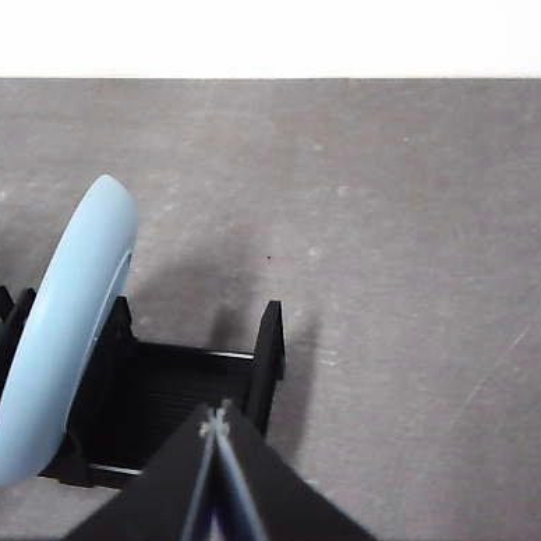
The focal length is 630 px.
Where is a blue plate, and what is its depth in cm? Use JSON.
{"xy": [82, 283], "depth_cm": 30.9}
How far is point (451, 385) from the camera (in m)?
0.451
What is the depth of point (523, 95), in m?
0.661
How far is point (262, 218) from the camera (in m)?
0.589
